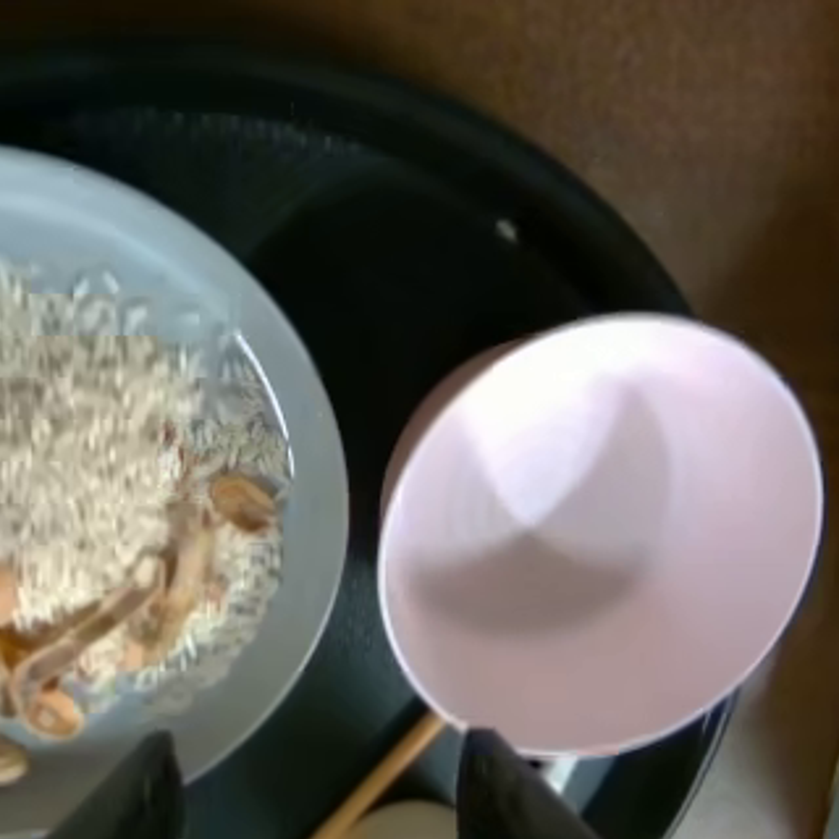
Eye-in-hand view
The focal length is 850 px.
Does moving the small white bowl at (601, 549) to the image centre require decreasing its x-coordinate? yes
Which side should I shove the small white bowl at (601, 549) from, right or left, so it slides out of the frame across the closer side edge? left
